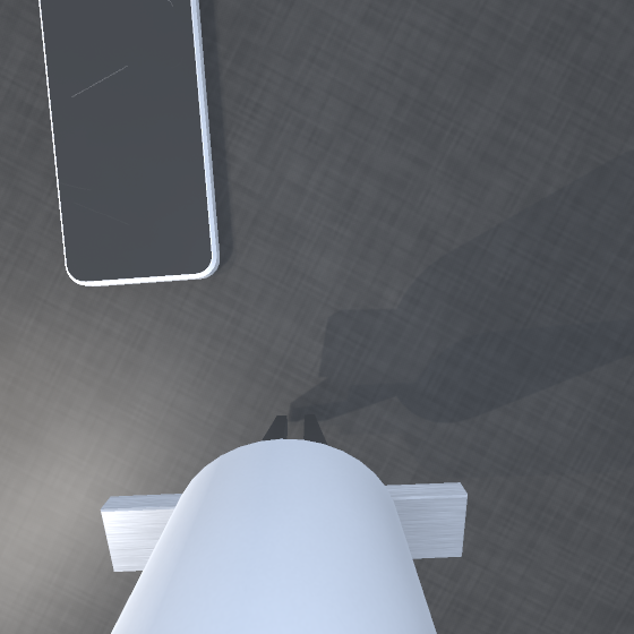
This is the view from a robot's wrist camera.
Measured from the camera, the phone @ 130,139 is 15.3cm away.
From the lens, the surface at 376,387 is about 16.6cm away.
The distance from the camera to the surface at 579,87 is 16.0cm.
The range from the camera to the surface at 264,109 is 16.0cm.
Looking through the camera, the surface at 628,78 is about 16.0cm away.
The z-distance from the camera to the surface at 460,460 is 16.7cm.
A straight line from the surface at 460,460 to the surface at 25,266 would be 24.8cm long.
